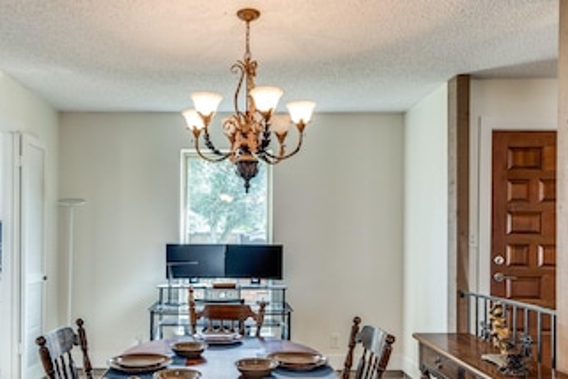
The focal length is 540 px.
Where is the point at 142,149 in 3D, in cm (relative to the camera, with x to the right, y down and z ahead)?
(-141, -39, 529)

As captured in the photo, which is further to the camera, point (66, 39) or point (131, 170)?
point (131, 170)

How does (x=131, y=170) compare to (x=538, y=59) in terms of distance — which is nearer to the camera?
(x=538, y=59)

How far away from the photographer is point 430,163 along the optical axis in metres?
4.83

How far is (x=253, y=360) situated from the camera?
236 cm

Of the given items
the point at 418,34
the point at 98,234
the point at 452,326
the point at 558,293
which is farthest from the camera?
the point at 98,234

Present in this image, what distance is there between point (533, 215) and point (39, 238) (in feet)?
13.5

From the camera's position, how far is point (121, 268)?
5160 millimetres

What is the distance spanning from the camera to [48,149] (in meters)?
4.95

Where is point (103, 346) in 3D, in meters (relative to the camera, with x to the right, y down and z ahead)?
(-1.78, 1.54, 5.06)

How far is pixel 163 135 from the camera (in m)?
5.32

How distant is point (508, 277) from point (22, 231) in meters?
3.91

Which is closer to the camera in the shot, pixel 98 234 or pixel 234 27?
pixel 234 27

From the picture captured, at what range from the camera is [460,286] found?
13.6 ft

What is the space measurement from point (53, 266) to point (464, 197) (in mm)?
3716

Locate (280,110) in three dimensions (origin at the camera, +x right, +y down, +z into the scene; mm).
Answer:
(-53, -736, 5251)

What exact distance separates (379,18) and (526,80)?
75.2 inches

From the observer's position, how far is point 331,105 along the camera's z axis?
16.9 ft

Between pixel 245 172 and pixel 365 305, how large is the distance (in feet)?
9.19

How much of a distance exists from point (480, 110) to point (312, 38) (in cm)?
171

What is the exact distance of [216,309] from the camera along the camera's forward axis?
11.0 ft

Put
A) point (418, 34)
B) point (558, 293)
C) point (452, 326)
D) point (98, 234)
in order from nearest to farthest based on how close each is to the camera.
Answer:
point (558, 293) → point (418, 34) → point (452, 326) → point (98, 234)

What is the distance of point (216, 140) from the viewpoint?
5414 mm
